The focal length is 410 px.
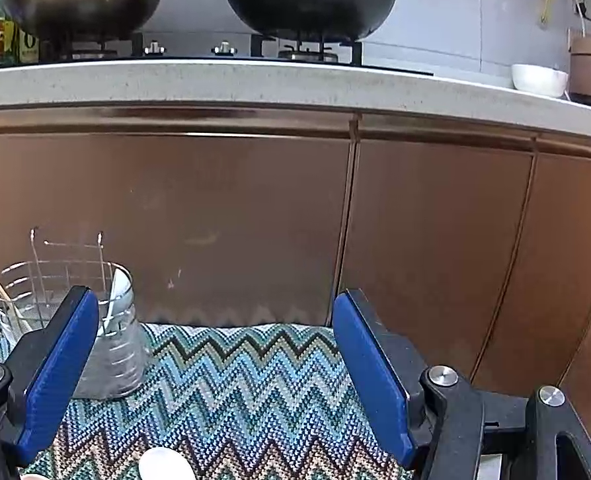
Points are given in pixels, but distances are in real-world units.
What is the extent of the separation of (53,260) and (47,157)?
13.9cm

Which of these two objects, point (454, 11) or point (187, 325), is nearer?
point (187, 325)

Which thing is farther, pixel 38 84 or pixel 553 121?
pixel 553 121

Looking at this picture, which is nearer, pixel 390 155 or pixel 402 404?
pixel 402 404

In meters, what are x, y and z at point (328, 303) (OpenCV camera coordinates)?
(0.046, 0.085, 0.548)

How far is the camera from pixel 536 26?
996 mm

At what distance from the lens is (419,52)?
0.985 m

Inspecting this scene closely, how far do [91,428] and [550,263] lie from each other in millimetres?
702

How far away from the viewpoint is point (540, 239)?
580mm

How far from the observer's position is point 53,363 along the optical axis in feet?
0.268

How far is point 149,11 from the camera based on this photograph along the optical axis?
0.605 meters

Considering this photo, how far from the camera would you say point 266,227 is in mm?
487

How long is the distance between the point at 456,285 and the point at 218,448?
0.403 metres

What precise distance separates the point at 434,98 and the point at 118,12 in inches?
20.37

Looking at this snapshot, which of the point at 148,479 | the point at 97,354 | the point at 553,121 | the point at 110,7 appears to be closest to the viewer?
the point at 148,479

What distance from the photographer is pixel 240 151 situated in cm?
44.3

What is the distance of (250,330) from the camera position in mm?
517

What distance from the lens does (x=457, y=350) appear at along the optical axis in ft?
2.087

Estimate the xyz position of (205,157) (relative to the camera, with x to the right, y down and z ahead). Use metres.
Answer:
(-0.099, -0.091, 0.439)

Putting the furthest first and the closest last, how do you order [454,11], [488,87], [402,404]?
1. [454,11]
2. [488,87]
3. [402,404]

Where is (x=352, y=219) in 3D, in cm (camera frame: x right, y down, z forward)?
(7.1, -2.5, 50.2)

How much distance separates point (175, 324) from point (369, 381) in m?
0.469

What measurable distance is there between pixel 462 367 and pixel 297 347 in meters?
0.353
